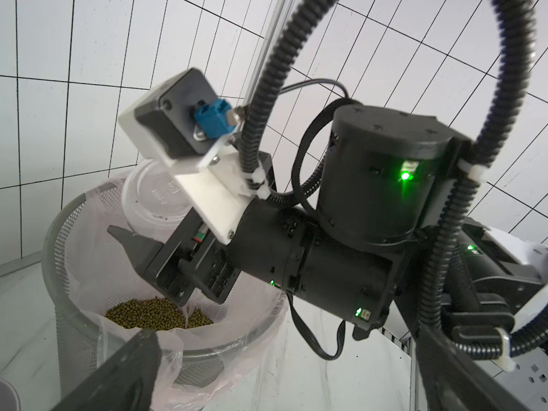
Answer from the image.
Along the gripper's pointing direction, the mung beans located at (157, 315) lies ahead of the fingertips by 22.6 centimeters.
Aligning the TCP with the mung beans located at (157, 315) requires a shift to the left.
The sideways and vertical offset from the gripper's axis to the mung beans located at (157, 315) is 19.6 centimeters to the left and 26.5 centimeters down.
